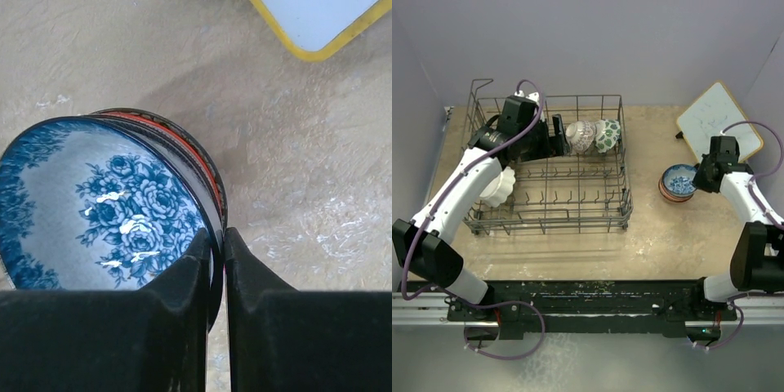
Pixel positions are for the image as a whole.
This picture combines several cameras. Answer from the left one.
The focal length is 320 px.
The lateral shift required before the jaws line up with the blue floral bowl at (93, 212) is 6.7 cm to the left.
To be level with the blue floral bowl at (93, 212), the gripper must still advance 2.2 cm.
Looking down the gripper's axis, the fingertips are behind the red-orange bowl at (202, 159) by 3.6 cm.
